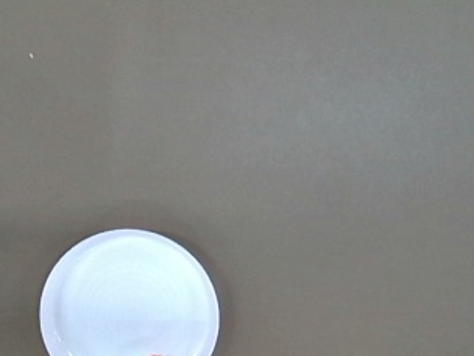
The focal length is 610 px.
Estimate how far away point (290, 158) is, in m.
0.608
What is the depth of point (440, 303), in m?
0.626
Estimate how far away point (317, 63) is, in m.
0.593
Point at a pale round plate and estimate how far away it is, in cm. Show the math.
Position in the image: (128, 297)
Edges: (41, 316), (219, 316)
Apparent size = 219 - 41 = 178 px
True size ≈ 18.4 cm
Distance = focal length × true size / apparent size = 610 × 18.4 / 178 = 63.1 cm
